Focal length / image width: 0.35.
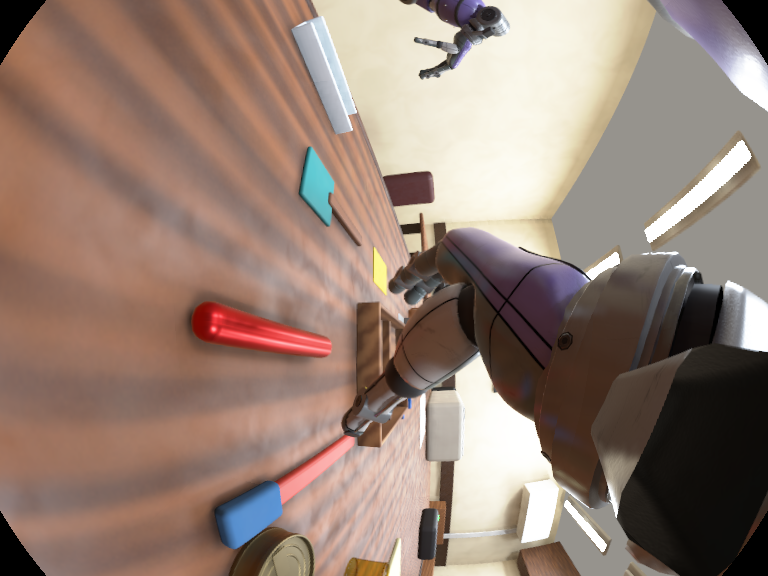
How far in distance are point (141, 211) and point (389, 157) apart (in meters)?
3.06

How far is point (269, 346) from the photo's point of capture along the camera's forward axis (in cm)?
12.8

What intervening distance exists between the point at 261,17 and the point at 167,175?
16.3 centimetres

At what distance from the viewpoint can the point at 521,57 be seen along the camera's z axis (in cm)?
136.9

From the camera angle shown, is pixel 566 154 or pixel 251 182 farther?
pixel 566 154

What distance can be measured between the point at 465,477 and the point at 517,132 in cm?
455.2

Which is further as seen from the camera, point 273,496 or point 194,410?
point 273,496

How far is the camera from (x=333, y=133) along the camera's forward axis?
0.892 feet

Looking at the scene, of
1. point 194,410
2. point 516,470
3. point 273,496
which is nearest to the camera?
point 194,410

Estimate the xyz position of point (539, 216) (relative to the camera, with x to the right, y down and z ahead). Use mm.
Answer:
(2597, -1194, 3841)

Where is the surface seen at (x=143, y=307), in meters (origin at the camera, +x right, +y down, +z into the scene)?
(-0.089, 0.007, 0.070)

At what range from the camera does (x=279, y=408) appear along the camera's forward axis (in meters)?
0.15

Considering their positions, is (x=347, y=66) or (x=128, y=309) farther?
(x=347, y=66)

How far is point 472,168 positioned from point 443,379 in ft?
10.88

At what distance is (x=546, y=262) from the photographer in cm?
6.9

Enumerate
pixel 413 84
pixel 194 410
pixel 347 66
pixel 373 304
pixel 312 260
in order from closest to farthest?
pixel 194 410 → pixel 312 260 → pixel 373 304 → pixel 347 66 → pixel 413 84

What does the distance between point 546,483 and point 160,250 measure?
4.64m

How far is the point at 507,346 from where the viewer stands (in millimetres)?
62

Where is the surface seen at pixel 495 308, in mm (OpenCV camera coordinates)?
(31, 6, 70)

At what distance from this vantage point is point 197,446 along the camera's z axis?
8.3 cm

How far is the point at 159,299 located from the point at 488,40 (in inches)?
94.16

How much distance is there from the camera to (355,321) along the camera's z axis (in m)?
0.32

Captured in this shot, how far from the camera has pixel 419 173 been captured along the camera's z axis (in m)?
2.08
